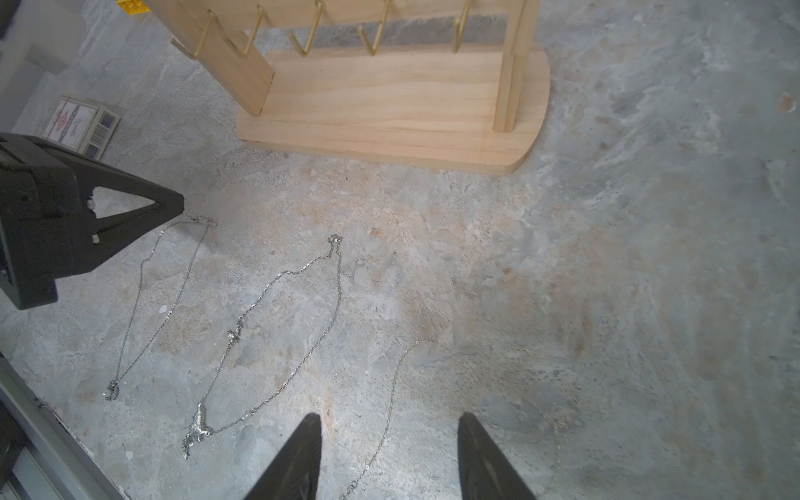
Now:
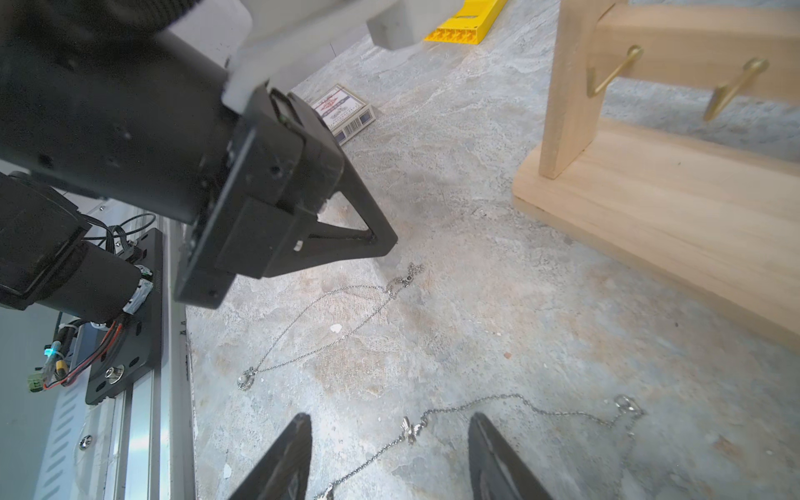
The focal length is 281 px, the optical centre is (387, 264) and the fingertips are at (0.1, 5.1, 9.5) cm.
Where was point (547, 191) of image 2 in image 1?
[258, 125]
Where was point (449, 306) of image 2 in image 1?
[231, 243]
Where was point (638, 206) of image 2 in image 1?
[307, 112]
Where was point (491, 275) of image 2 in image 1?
[249, 206]
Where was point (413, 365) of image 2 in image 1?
[223, 297]
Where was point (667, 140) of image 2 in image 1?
[313, 54]
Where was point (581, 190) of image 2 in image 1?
[276, 115]
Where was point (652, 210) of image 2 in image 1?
[314, 111]
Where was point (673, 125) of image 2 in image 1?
[322, 39]
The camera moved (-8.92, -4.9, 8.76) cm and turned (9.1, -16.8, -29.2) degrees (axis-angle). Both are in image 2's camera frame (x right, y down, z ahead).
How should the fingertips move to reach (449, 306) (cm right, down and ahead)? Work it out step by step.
Same point in image 1: (231, 243)
Lens distortion: small
Without the rotation = (231, 243) rotated by (-9.1, 16.8, 29.2) degrees = (340, 240)
Disparity in x = 340 − 449 = -109 px
Pixels from centre = 340 − 387 = -47 px
Depth = (focal length × move right − pixels from centre × move ahead) / disparity = (281 × (-8.92) − (-47) × 8.76) / (-109) = (-2506.52 − (-411.72)) / (-109) = -2094.8 / (-109) = 19.2 cm
Right of the camera ≈ 4.3 cm
Down from the camera ≈ 2.7 cm
From the fingertips = (right, down, depth) − fingertips = (4.3, 2.7, 19.2) − (0.1, 5.1, 9.5) = (4.2, -2.4, 9.7) cm
Between the fingers? no
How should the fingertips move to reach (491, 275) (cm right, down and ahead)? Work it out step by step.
Same point in image 1: (249, 206)
Lens distortion: small
Without the rotation = (249, 206) rotated by (-9.1, 16.8, 29.2) degrees = (370, 219)
Disparity in x = 370 − 491 = -121 px
Pixels from centre = 370 − 387 = -17 px
Depth = (focal length × move right − pixels from centre × move ahead) / disparity = (281 × (-8.92) − (-17) × 8.76) / (-121) = (-2506.52 − (-148.92)) / (-121) = -2357.6 / (-121) = 19.5 cm
Right of the camera = (x − centre x) × depth / focal length = (491 − 387) × 19.5 / 281 = 7.2 cm
Down from the camera = (y − centre y) × depth / focal length = (275 − 264) × 19.5 / 281 = 0.8 cm
From the fingertips = (right, down, depth) − fingertips = (7.2, 0.8, 19.5) − (0.1, 5.1, 9.5) = (7.1, -4.3, 10.0) cm
Between the fingers? no
